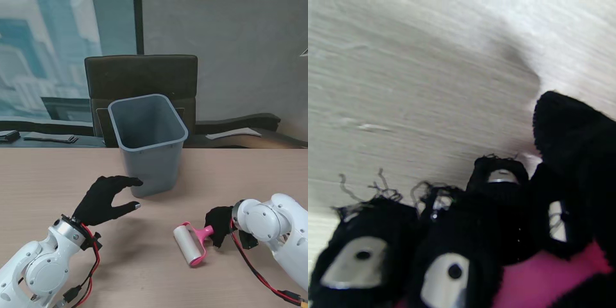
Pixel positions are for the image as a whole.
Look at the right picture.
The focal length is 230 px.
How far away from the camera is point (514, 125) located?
4.12 inches

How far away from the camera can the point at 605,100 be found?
10.3cm

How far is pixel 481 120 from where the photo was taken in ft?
0.33

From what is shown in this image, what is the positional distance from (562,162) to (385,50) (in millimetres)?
70

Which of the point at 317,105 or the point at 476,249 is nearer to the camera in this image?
the point at 476,249

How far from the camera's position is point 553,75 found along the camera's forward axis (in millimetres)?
94

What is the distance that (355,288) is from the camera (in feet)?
0.22

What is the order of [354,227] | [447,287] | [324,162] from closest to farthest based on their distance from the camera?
[447,287], [354,227], [324,162]

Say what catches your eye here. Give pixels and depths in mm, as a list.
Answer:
- pink handle (539, 278): 67 mm

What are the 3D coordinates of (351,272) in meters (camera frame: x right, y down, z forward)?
(-0.031, 0.033, 0.069)

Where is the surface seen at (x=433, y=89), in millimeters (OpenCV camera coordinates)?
(-10, -25, 91)

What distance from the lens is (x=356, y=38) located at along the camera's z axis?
7.9 centimetres

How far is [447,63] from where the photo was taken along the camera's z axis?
0.285 feet

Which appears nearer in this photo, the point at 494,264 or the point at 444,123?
the point at 494,264

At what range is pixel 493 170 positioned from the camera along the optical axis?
0.328 feet

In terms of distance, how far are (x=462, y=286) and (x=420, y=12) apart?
3.26 inches

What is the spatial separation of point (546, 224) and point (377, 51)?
82mm

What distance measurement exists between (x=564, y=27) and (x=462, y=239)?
8.4 centimetres
